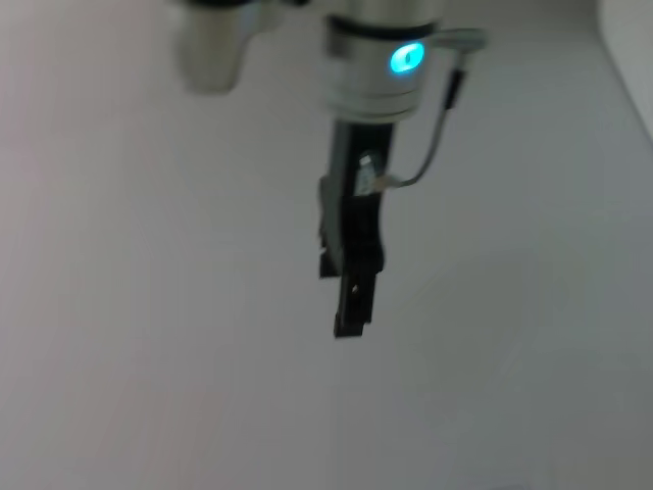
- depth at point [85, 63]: 23.4 inches
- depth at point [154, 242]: 19.8 inches
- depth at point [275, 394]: 17.3 inches
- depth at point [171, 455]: 17.1 inches
